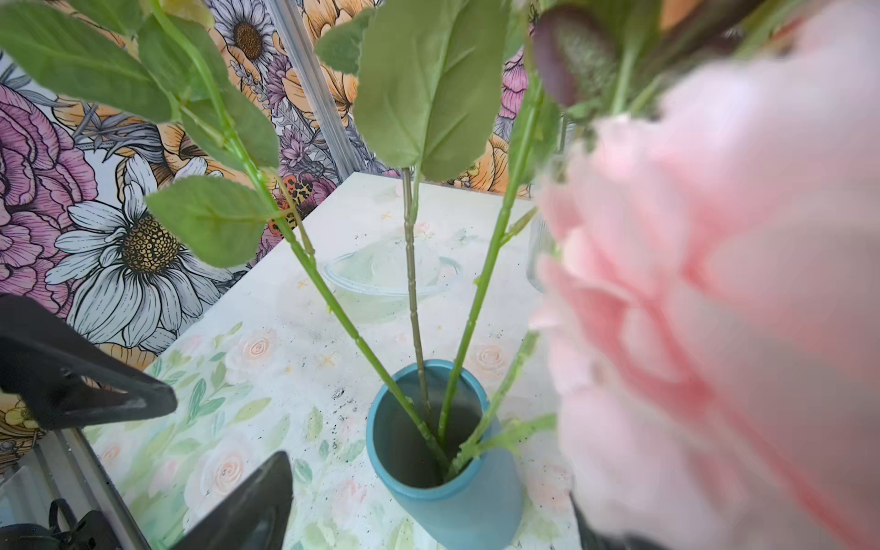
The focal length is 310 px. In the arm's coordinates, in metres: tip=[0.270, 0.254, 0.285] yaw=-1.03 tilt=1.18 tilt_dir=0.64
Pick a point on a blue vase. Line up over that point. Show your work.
Blue vase: pixel (469, 510)
Spot straight below the gripper: (475, 513)
Offset right in the image ≈ -0.004 m
Offset up in the image ≈ 0.001 m
Image right, in the arm's axes = (cos(yaw), sin(yaw)) = (cos(-1.03), sin(-1.03)) = (0.515, -0.857)
Image up, in the arm's axes = (-sin(yaw), cos(yaw)) = (0.857, 0.515)
Move = offset right × image right + offset up × image up = -0.004 × (0.515, -0.857) + 0.001 × (0.857, 0.515) = (-0.001, 0.004) m
New position = tip + move = (0.270, 0.254) + (-0.001, 0.004) = (0.269, 0.258) m
Length of the move = √((-0.001)² + 0.004²) = 0.004 m
Lined up already (within 0.02 m)? 0.004 < 0.02, so yes
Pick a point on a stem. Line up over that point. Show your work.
Stem: pixel (444, 420)
Spot straight below the gripper: (475, 513)
Offset right in the image ≈ -0.016 m
Offset up in the image ≈ 0.046 m
Image right, in the arm's axes = (cos(yaw), sin(yaw)) = (cos(-1.03), sin(-1.03)) = (0.515, -0.857)
Image up, in the arm's axes = (-sin(yaw), cos(yaw)) = (0.857, 0.515)
Move = offset right × image right + offset up × image up = -0.016 × (0.515, -0.857) + 0.046 × (0.857, 0.515) = (0.031, 0.037) m
New position = tip + move = (0.270, 0.254) + (0.031, 0.037) = (0.301, 0.291) m
Length of the move = √(0.031² + 0.037²) = 0.048 m
Lined up already (within 0.02 m)? 0.048 ≥ 0.02, so no
